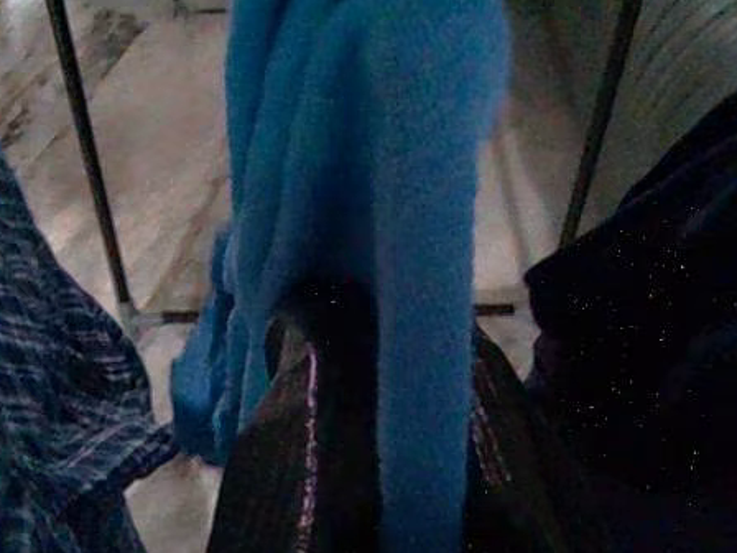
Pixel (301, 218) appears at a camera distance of 8.1 centimetres.
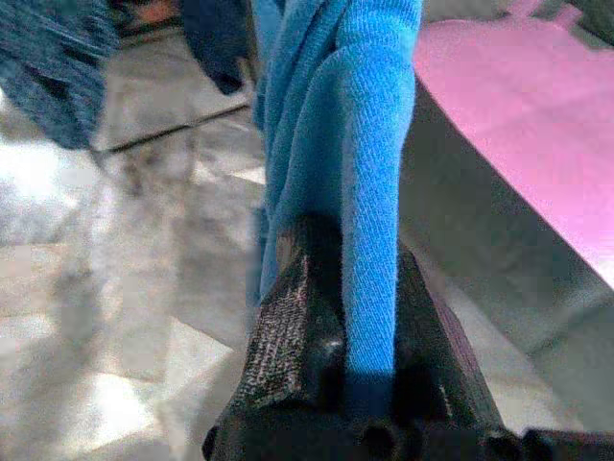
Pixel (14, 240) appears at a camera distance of 102.0 centimetres.
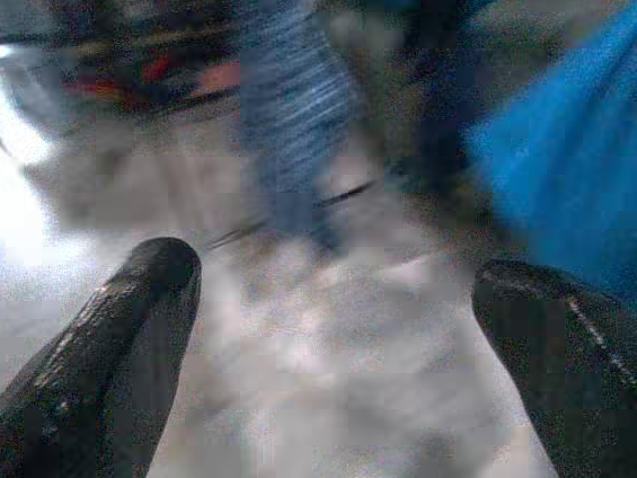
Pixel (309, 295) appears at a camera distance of 103.5 centimetres.
